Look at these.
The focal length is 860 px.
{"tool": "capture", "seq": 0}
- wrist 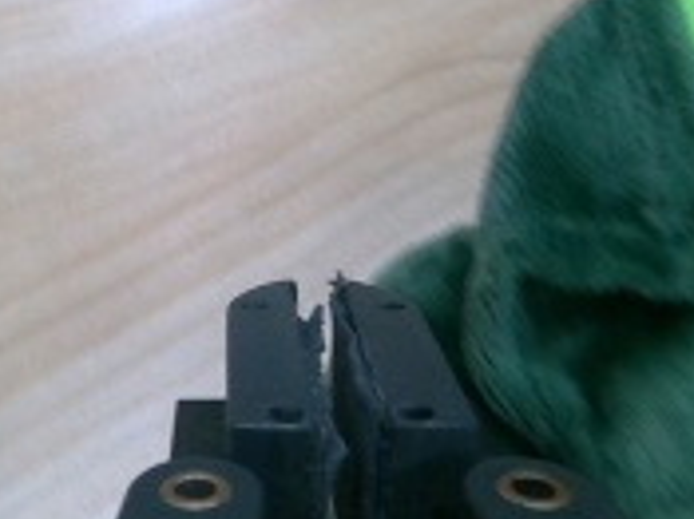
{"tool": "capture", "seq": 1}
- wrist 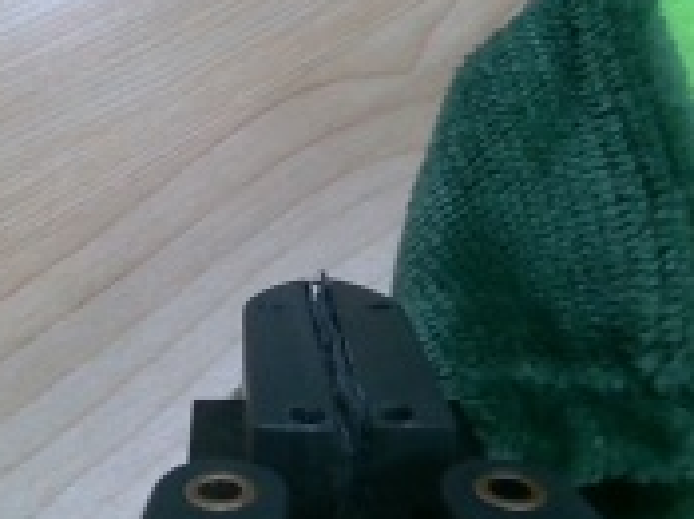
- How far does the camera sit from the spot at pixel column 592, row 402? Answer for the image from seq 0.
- Around 151 millimetres
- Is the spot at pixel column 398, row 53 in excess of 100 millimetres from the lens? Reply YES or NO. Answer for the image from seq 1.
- YES
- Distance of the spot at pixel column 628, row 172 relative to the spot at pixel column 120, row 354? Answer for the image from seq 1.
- Around 104 millimetres
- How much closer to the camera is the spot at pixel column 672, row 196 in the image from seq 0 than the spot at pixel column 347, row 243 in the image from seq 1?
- 49 millimetres
